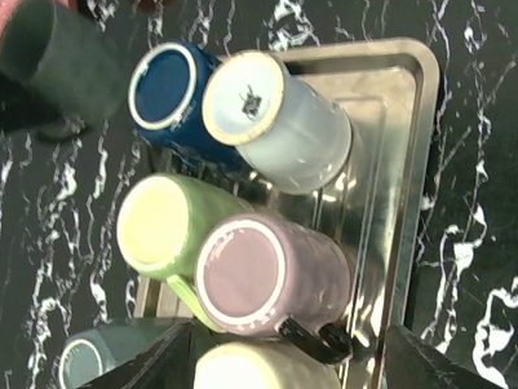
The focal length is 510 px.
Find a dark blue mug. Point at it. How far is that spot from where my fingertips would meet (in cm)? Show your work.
Where the fingertips would meet: pixel (289, 336), depth ≈ 14.9 cm
Dark blue mug: pixel (168, 83), depth ≈ 39.3 cm
Forward = object depth - fingertip depth = 39.3 - 14.9 = 24.4 cm
Right of the fingertips ≈ -9.7 cm
Down from the fingertips ≈ -16.5 cm
Total distance = √(forward² + right² + down²) = √(24.4² + (-9.7)² + (-16.5)²) = 31.0 cm
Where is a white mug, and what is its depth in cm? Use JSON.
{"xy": [288, 132], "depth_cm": 34.7}
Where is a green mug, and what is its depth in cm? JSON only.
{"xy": [168, 213], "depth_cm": 37.0}
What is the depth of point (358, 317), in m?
0.39
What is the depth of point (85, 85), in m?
0.43
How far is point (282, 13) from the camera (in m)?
0.46
